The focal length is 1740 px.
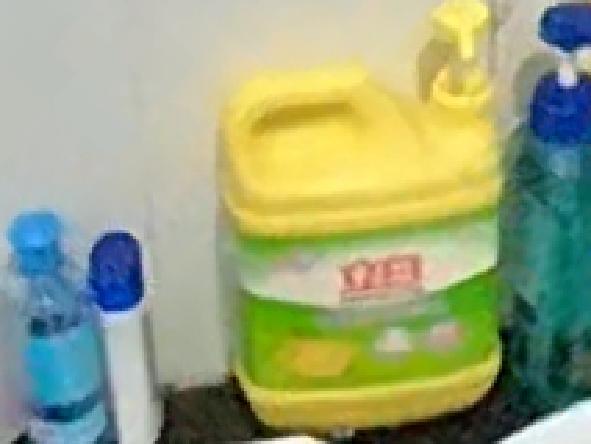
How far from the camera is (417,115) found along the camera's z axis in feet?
2.98

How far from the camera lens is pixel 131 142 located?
38.79 inches

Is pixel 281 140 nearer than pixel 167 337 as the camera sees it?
Yes

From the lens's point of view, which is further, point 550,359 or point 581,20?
point 550,359

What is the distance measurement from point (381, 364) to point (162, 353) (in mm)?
131

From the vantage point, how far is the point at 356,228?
36.13 inches

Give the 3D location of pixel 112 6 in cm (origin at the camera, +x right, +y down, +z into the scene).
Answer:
(-10.1, -11.9, 95.7)

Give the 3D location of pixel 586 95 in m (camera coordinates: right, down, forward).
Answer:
(0.148, -0.065, 0.909)

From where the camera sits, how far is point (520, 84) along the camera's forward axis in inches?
37.65

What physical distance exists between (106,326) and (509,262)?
0.22 meters

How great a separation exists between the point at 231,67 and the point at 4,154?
13.8 cm

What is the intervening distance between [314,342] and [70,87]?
19.7 centimetres

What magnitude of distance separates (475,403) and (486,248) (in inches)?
4.15

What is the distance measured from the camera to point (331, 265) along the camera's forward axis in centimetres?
91.4

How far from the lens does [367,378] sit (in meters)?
0.98

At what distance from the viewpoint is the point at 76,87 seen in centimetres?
97.2

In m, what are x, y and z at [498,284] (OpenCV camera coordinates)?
(0.109, 0.034, 0.970)

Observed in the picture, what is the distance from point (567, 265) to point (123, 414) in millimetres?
254

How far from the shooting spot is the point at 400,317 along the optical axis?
37.32 inches

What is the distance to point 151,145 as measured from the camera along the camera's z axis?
984mm
